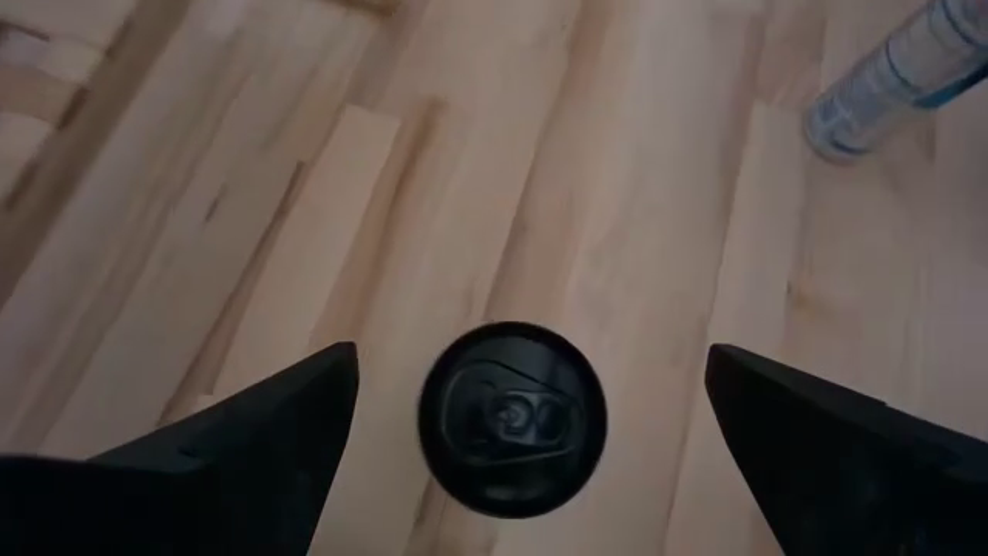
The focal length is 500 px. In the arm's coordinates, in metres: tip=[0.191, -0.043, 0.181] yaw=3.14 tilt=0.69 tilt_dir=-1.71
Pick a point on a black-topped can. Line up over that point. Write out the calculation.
Black-topped can: pixel (510, 414)
Spot straight below the gripper: (518, 391)
Error right in the picture: about -0.002 m
Error up in the picture: about -0.007 m
Picture right, in the arm's axes = (cos(yaw), sin(yaw)) = (cos(3.14), sin(3.14)) = (-1.000, 0.002)
Picture up, in the arm's axes = (-sin(yaw), cos(yaw)) = (-0.002, -1.000)
Move = error right * picture right + error up * picture up = -0.002 * (-1.000, 0.002) + (-0.007) * (-0.002, -1.000) = (0.002, 0.007) m
New position = tip + move = (0.191, -0.043) + (0.002, 0.007) = (0.193, -0.036) m
Distance to move = sqrt(0.002^2 + 0.007^2) = 0.007 m
Lined up before the move (within 0.02 m)? 0.007 < 0.02, so yes
